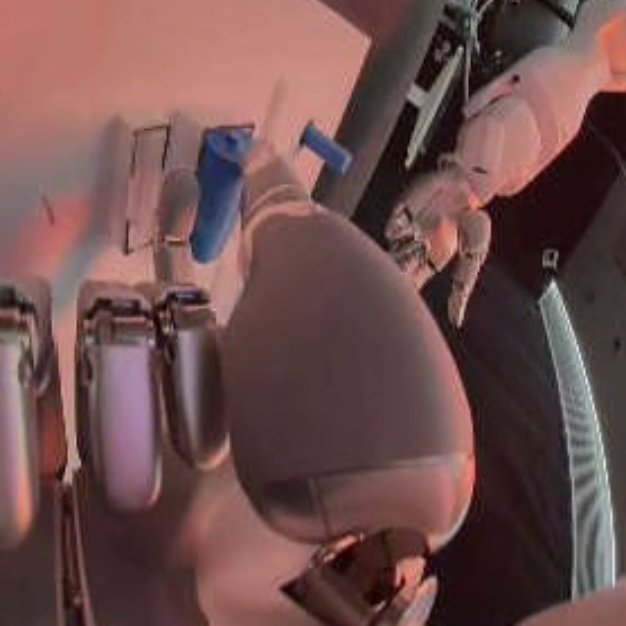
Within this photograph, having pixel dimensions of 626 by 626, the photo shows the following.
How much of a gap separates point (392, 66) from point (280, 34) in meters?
0.33

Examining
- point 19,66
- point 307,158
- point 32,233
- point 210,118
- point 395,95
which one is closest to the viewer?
point 19,66

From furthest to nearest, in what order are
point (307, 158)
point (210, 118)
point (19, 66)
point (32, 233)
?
point (307, 158) > point (210, 118) > point (32, 233) > point (19, 66)

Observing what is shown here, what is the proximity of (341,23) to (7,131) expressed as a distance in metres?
0.24

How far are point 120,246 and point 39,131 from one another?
7.1 cm

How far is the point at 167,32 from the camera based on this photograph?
85 mm

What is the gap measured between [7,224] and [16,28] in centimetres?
5.7

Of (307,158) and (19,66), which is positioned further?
(307,158)

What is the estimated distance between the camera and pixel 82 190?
0.297 feet

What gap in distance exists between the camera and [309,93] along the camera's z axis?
0.21 meters

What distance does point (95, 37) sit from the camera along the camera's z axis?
6.2cm

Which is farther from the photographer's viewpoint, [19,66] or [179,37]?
[179,37]

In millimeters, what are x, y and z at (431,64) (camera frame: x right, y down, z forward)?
(698, -1003, 1368)

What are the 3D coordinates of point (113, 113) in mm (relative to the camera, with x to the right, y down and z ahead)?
(-73, -60, 85)

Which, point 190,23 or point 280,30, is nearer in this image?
point 190,23

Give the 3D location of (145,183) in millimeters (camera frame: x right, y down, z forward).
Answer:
(-75, -47, 116)

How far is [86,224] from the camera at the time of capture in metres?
0.10

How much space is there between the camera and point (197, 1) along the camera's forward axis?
0.09 meters

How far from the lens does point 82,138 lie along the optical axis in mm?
79

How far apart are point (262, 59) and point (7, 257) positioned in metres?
0.15

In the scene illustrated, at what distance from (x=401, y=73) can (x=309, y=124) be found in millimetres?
345

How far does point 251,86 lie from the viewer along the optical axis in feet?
0.49

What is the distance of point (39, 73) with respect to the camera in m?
0.05
